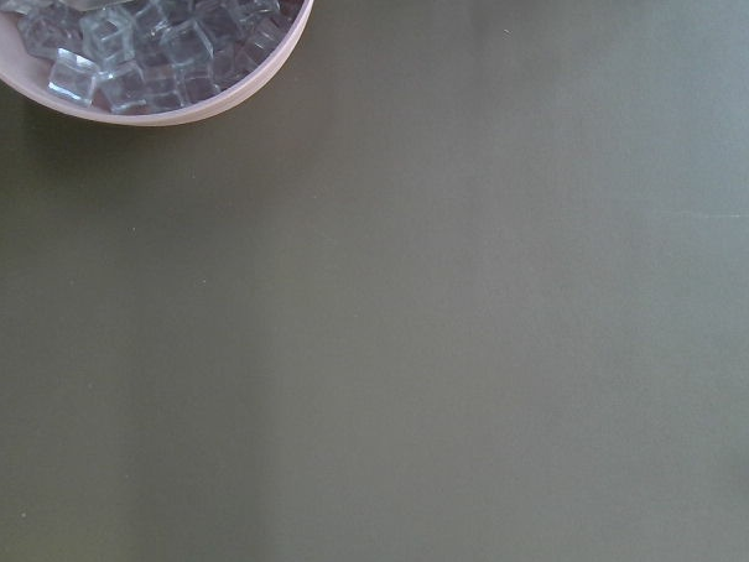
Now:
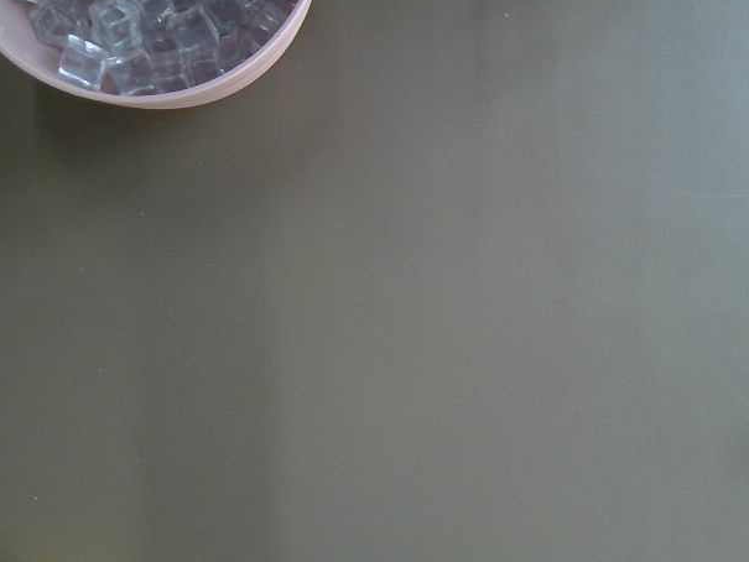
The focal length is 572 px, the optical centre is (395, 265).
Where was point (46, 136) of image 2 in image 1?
[35, 148]
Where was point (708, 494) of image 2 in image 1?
[702, 516]
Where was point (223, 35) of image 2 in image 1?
[217, 50]
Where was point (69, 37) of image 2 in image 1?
[60, 51]
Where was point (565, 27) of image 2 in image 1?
[565, 44]
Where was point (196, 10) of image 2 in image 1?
[190, 24]
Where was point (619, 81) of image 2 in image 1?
[619, 99]
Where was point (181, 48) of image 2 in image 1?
[174, 63]
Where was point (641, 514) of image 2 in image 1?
[635, 536]
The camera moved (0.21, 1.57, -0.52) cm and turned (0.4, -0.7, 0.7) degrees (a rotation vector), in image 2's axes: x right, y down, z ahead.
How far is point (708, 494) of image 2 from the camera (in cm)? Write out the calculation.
Same point in image 1: (702, 516)
Lens distortion: small
With the camera's turn undone = (702, 516) rotated by (-0.4, 0.7, -0.7) degrees = (715, 519)
Parallax in y = 519 - 494 = 25 px
Pixels from centre = 519 - 265 = 254 px
Depth = (focal length * move down - pixels from centre * move ahead) / parallax = (572 * 1.57 - 254 * (-0.52)) / 25 = (898.04 - (-132.08)) / 25 = 1030.12 / 25 = 41.2 cm
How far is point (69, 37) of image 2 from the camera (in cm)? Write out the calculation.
Same point in image 1: (60, 51)
Lens distortion: small
With the camera's turn undone = (60, 51) rotated by (-0.4, 0.7, -0.7) degrees = (68, 61)
Parallax in y = 61 - 37 = 24 px
Pixels from centre = 61 - 265 = -204 px
Depth = (focal length * move down - pixels from centre * move ahead) / parallax = (572 * 1.57 - (-204) * (-0.52)) / 24 = (898.04 - 106.08) / 24 = 791.96 / 24 = 33.0 cm
